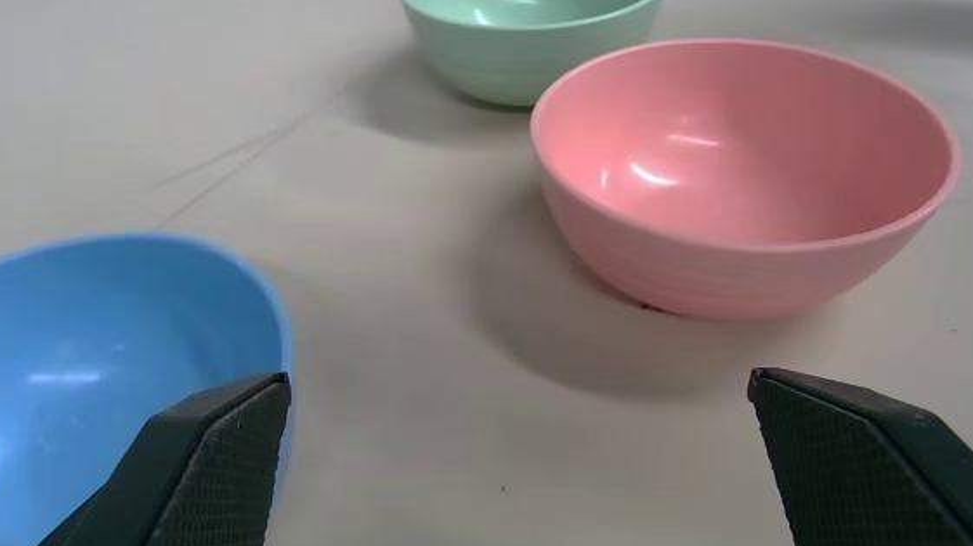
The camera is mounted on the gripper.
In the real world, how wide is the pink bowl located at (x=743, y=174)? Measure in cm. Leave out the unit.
11.8

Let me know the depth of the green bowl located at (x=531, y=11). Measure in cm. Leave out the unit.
38.0

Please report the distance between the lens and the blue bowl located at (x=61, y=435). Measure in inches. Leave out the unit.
8.4

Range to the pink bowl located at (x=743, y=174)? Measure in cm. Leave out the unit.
26.9

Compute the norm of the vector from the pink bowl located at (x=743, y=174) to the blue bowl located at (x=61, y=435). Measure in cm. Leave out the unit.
26.2

